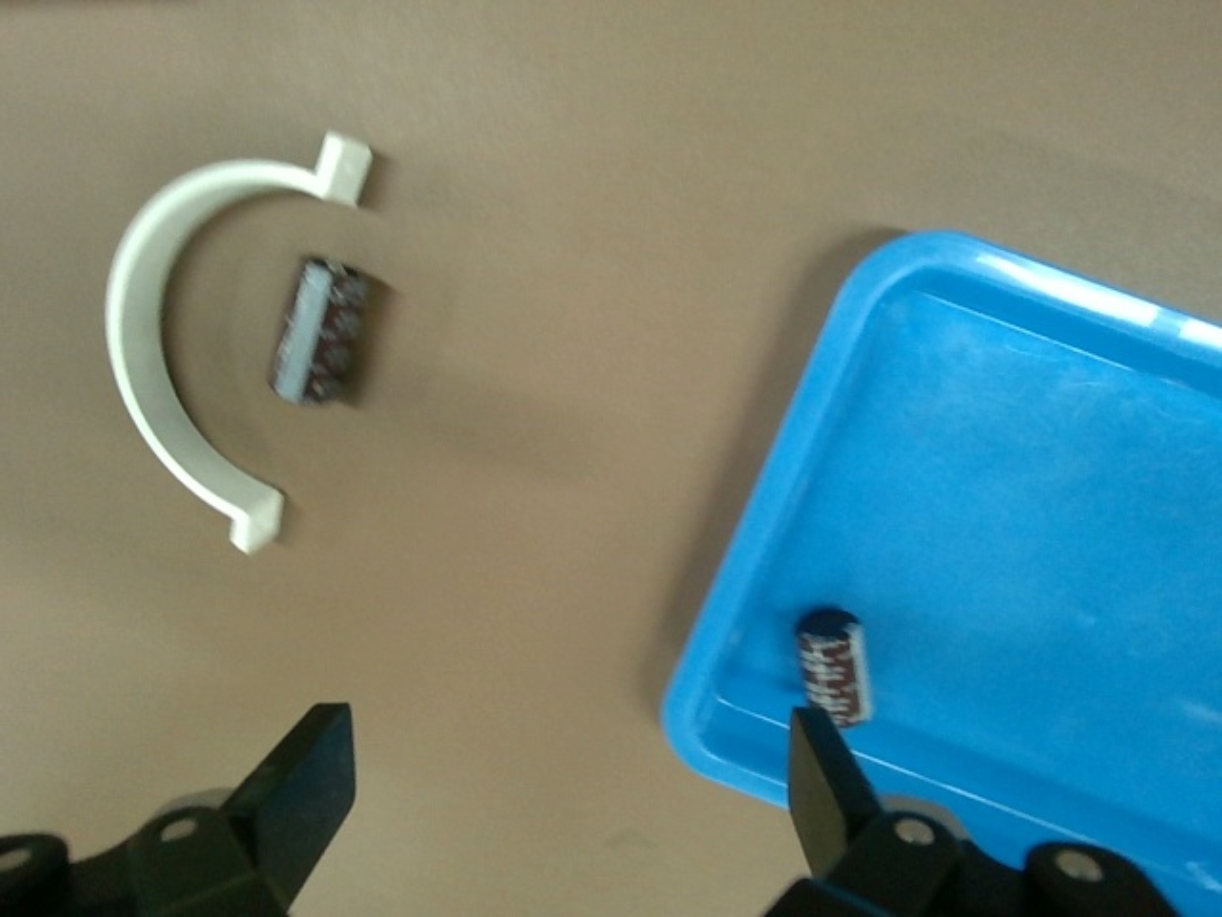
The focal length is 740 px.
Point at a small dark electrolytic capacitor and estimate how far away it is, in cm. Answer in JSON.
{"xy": [833, 665], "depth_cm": 32.4}
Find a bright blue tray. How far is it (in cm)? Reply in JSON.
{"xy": [993, 480], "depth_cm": 32.0}
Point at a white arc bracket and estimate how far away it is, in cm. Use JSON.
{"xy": [153, 383], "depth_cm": 35.6}
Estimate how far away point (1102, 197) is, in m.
0.286
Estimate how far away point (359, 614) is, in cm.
39.0
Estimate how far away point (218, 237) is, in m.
0.342
